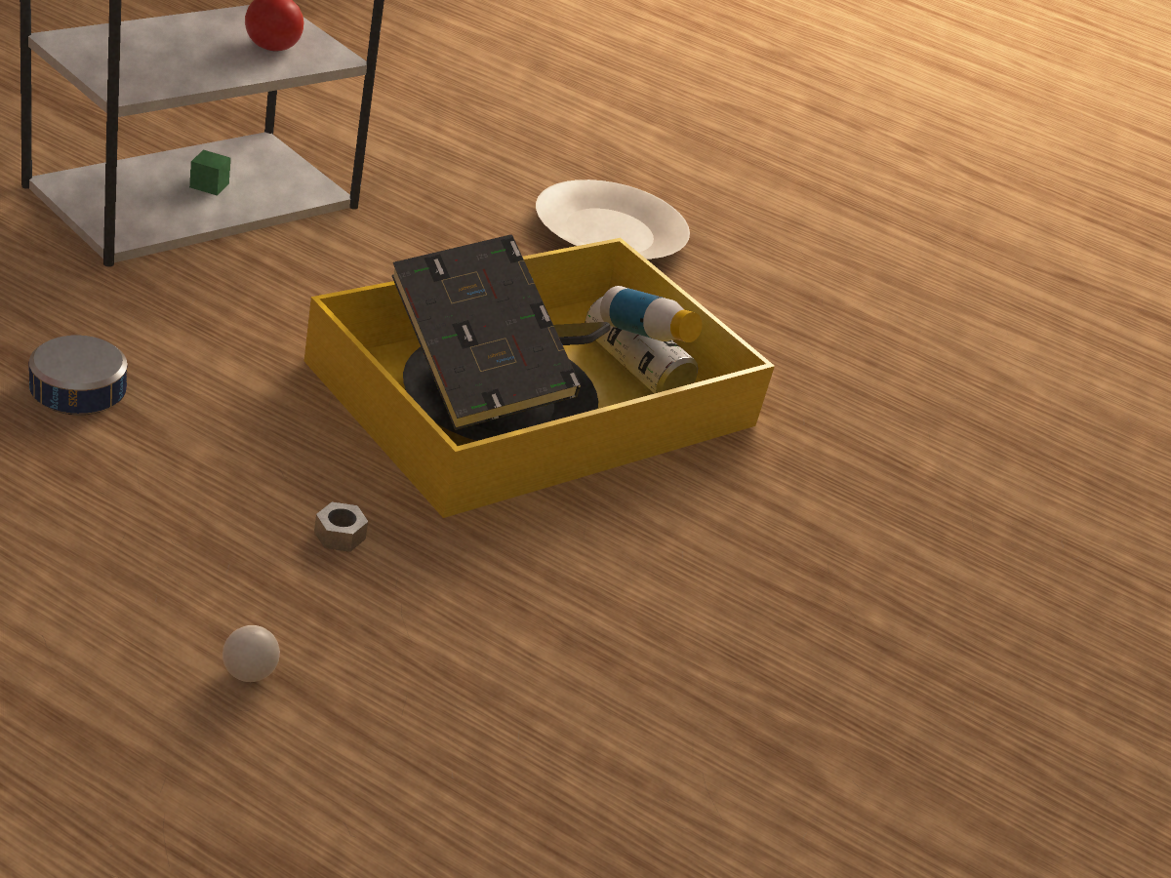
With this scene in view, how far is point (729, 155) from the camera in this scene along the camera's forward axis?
2.161m

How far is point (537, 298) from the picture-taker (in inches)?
60.18

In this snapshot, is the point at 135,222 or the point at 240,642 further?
the point at 135,222

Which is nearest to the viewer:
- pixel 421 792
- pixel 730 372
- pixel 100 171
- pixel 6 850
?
pixel 6 850

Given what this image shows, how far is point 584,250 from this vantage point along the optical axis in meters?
1.724

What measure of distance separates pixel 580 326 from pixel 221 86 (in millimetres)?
445

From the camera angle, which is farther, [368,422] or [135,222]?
[135,222]

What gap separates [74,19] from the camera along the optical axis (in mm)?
2106

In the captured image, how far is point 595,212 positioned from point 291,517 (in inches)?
27.74

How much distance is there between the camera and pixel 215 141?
188.7 cm

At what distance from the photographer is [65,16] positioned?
6.916ft

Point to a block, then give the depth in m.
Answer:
(210, 173), 1.774 m

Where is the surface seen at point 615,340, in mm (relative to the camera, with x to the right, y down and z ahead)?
(31, -101, 1660)

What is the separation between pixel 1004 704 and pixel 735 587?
0.823 feet

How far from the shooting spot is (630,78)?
2.306 m

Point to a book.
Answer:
(484, 331)

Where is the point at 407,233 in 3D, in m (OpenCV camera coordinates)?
(-0.202, -0.233, 1.825)

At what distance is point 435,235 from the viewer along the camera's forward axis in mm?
1834

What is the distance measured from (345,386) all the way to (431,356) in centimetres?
10.1
